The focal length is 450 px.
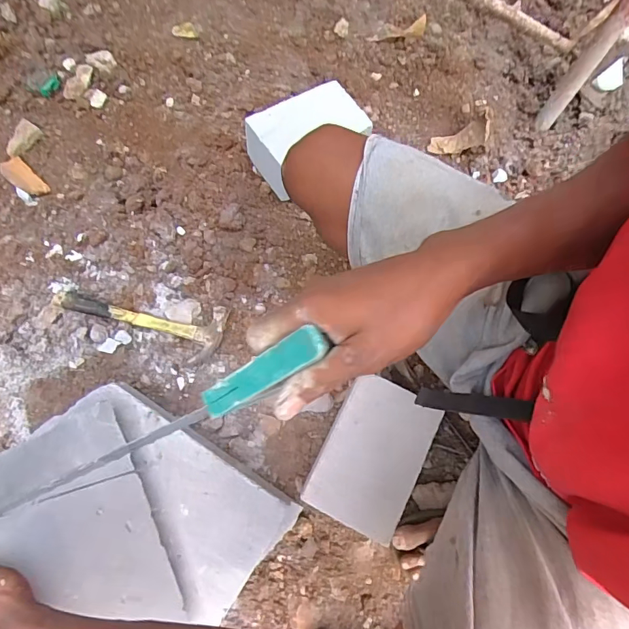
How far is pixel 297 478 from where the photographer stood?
687mm

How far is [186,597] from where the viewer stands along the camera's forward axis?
0.54m

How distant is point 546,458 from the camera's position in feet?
1.07

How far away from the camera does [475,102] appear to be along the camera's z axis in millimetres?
1135

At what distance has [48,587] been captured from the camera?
387mm

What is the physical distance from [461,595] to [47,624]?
0.31 metres

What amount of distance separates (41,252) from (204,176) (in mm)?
324

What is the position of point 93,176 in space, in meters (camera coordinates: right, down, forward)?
(-0.492, -0.308, 0.992)

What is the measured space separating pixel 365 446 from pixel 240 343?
27.1 cm

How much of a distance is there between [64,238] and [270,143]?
0.41 meters

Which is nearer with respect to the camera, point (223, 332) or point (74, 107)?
point (223, 332)

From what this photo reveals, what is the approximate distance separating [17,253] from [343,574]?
0.76 m

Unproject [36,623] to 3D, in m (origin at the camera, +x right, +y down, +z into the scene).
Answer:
(-0.188, 0.209, 0.302)

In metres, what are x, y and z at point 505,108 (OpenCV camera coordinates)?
(0.485, -0.521, 1.130)

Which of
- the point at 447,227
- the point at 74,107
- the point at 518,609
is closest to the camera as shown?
the point at 518,609

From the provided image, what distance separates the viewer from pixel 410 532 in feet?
2.11

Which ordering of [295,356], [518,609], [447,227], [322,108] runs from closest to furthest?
[295,356] → [518,609] → [447,227] → [322,108]

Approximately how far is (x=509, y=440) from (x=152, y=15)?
3.993ft

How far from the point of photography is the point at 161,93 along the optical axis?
1040 mm

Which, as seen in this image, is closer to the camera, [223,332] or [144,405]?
[144,405]

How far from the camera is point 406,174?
507 mm

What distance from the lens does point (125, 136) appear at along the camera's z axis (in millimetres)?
1008

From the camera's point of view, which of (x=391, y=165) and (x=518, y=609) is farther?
(x=391, y=165)
